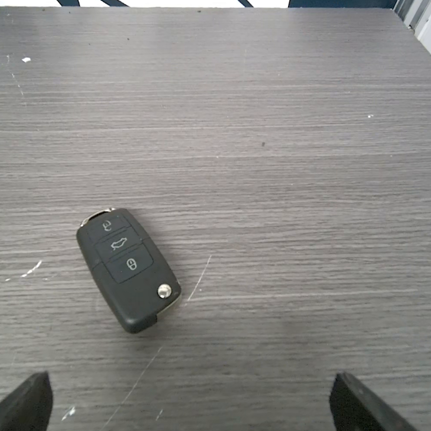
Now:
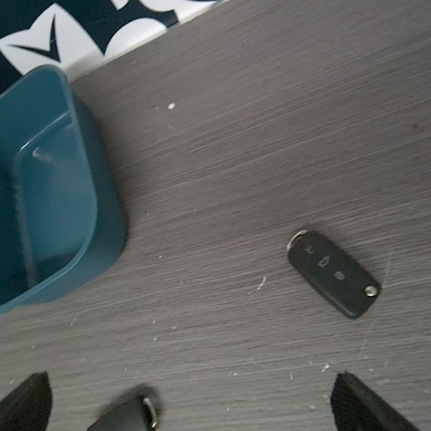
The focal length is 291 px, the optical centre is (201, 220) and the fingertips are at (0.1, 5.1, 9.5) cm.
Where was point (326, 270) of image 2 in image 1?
[117, 255]
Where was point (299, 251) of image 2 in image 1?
[94, 226]
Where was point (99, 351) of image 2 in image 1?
out of view
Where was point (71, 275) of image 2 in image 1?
out of view
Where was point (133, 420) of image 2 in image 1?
out of view
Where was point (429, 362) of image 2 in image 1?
[218, 416]
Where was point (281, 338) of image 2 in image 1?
[20, 356]
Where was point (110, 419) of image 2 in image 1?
out of view
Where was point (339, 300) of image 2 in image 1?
[119, 298]
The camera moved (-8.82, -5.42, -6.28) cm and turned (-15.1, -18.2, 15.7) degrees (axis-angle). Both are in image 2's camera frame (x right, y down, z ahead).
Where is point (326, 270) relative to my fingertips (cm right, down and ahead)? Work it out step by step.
Same point in image 1: (117, 255)
Lens distortion: small
Without the rotation = (117, 255) rotated by (15.1, 18.2, -15.7) degrees = (213, 187)
Shift in x = 213 - 326 = -113 px
Pixels from centre = 213 - 201 = 12 px
Depth = (focal length * move right - pixels from centre * move ahead) / shift = (291 * (-8.82) - 12 * (-6.28)) / (-113) = (-2566.62 - (-75.36)) / (-113) = -2491.26 / (-113) = 22.0 cm
Right of the camera ~ 9.5 cm
Down from the camera ~ 3.5 cm
Offset = (right, down, depth) - fingertips = (9.5, 3.5, 22.0) - (0.1, 5.1, 9.5) = (9.4, -1.6, 12.5) cm
Between the fingers? no
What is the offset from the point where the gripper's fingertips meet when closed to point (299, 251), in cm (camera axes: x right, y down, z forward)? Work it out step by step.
Same point in image 1: (94, 226)
Lens distortion: small
Without the rotation = (94, 226) rotated by (15.1, 18.2, -15.7) degrees = (184, 166)
Shift in x = 184 - 299 = -115 px
Pixels from centre = 184 - 201 = -17 px
Depth = (focal length * move right - pixels from centre * move ahead) / shift = (291 * (-8.82) - (-17) * (-6.28)) / (-115) = (-2566.62 - 106.76) / (-115) = -2673.38 / (-115) = 23.2 cm
Right of the camera ~ 7.9 cm
Down from the camera ~ 2.3 cm
Offset = (right, down, depth) - fingertips = (7.9, 2.3, 23.2) - (0.1, 5.1, 9.5) = (7.8, -2.8, 13.7) cm
Between the fingers? no
